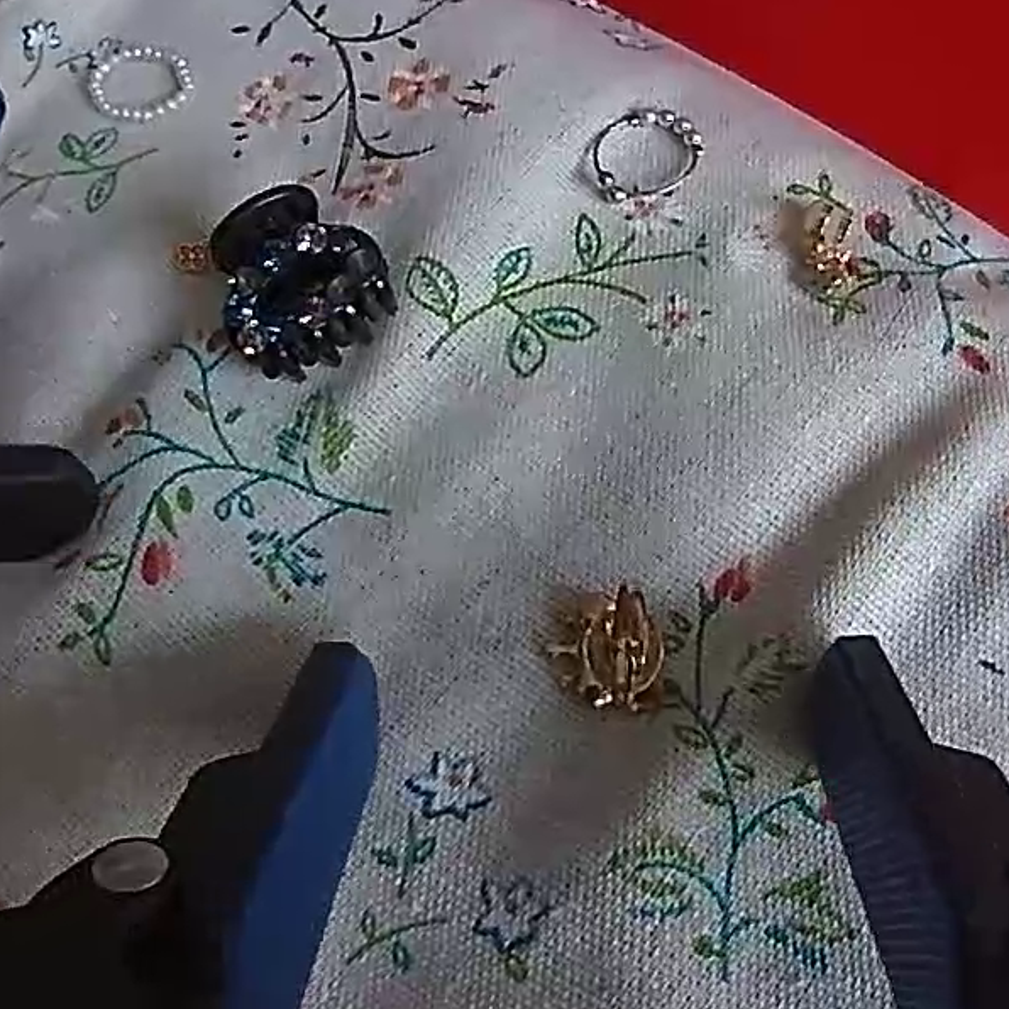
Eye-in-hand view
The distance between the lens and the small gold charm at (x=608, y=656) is 0.124 metres.
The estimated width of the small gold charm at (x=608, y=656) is 0.013 metres.
